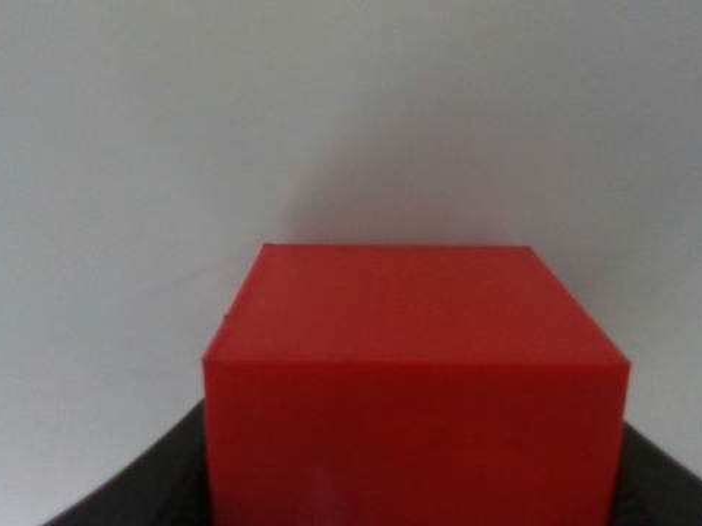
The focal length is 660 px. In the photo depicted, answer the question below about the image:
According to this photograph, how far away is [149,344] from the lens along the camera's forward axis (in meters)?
0.144

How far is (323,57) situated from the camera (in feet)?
0.409

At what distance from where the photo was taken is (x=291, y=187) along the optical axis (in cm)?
13.3

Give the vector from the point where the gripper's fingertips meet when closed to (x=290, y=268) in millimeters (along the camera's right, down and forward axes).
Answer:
(-19, -30, 0)

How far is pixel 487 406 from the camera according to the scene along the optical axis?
82mm

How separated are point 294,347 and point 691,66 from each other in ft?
0.317

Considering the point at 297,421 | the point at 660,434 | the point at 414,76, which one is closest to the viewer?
the point at 297,421

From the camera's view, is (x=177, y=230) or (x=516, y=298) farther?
(x=177, y=230)

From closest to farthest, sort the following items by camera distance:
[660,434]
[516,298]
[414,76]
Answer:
[516,298], [414,76], [660,434]

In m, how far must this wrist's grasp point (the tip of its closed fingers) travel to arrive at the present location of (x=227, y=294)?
0.047

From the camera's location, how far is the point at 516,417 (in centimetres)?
8.3

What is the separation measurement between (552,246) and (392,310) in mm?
55

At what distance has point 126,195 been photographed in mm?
133

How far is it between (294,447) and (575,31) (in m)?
0.092

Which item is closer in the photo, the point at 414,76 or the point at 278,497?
the point at 278,497

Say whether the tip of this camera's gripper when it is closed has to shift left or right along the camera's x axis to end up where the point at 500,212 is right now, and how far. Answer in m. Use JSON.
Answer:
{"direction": "right", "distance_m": 0.023}

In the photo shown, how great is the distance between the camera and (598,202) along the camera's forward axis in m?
0.135

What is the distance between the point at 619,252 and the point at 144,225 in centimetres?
9.9

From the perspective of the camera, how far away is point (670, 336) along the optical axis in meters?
0.146

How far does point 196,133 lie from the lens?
0.425 ft

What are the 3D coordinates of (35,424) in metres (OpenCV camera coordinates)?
(-0.071, 0.036, 0.150)

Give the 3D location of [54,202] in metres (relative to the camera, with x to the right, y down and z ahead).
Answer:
(-0.059, -0.012, 0.133)

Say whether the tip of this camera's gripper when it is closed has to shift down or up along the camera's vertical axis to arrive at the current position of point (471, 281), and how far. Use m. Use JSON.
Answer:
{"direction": "up", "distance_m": 0.028}

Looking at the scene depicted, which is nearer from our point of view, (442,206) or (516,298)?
(516,298)

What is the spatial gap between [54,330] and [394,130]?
0.083m

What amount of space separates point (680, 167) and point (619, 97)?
20 millimetres

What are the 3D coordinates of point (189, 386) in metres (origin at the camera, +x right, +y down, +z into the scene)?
(-0.036, 0.027, 0.147)
